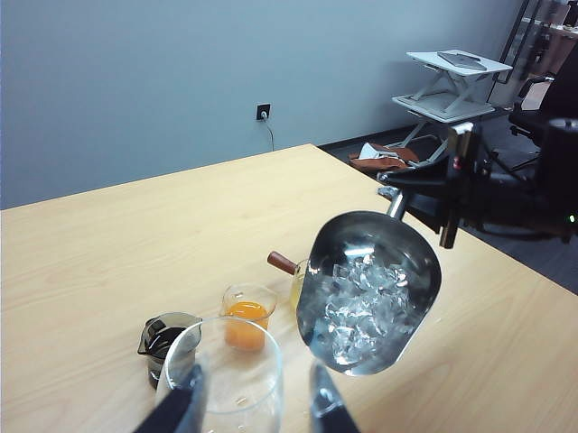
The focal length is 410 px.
Depth-wise, point (326, 146) exceeds point (191, 186) by 222.1 centimetres.
The estimated depth of the ice scoop near (370, 288) from the camera is 37.6 centimetres.
Between point (525, 48) and point (163, 273), the one closer to the camera is point (163, 273).
Depth-wise, of point (209, 251) and point (552, 142), the nearer is point (552, 142).
The scene depth at point (165, 279) is 56.0 centimetres.
Straight-line distance, point (525, 48) to the ice scoop near (370, 288): 447.5 centimetres.
Measured in 3D, the distance from point (163, 273) to point (191, 186) is 25.0 centimetres.
